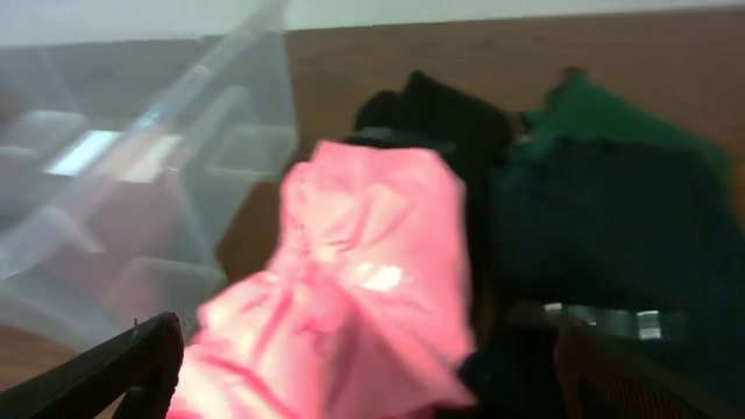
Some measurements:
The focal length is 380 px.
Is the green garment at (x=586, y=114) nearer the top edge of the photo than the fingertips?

Yes

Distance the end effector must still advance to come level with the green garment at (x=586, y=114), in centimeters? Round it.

22

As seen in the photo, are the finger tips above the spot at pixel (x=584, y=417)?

Yes

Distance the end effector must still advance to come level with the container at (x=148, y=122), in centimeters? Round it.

10

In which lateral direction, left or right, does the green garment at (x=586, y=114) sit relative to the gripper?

right

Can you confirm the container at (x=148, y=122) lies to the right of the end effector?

No

